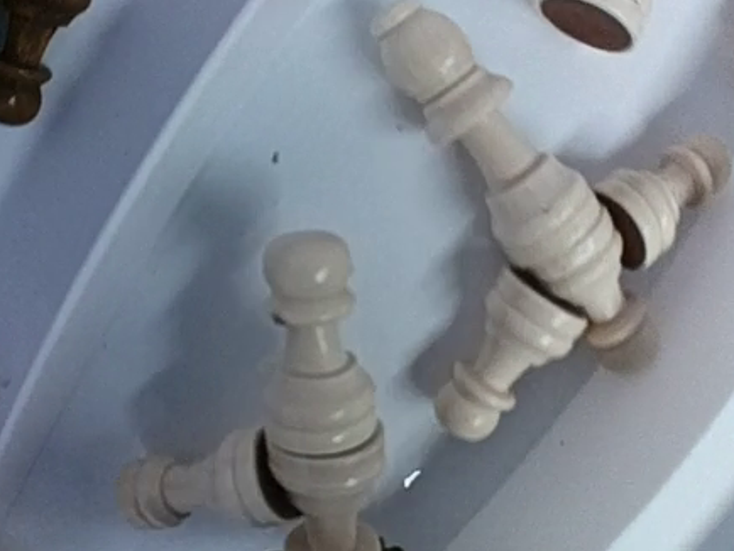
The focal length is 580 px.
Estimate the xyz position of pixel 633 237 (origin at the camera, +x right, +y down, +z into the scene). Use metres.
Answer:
(0.041, -0.006, 0.084)

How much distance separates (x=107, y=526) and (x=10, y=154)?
7.2cm

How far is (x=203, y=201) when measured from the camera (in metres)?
0.087

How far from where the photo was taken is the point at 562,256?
81 mm

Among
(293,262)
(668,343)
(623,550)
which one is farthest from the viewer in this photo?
(623,550)

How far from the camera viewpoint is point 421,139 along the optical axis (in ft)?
0.291

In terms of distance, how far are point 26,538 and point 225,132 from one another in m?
0.093

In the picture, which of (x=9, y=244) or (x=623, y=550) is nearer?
(x=9, y=244)

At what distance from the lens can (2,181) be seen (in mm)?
83

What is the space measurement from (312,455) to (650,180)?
2.59 inches

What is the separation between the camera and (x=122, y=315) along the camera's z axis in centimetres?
9.0

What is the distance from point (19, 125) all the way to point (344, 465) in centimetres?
7.3

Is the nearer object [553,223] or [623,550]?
[553,223]

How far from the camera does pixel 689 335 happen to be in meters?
0.086

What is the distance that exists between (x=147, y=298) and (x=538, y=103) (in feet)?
0.233

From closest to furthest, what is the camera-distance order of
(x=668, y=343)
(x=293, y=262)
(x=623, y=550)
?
(x=293, y=262), (x=668, y=343), (x=623, y=550)

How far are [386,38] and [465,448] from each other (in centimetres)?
7.1

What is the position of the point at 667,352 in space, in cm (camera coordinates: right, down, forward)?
(5.0, 1.3, 8.8)

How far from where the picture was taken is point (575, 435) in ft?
0.317

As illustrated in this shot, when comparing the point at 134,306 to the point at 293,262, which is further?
the point at 134,306

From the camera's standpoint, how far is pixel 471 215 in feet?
0.302

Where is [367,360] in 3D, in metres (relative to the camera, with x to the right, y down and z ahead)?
(0.000, 0.014, 0.096)

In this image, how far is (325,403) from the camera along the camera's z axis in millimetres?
71
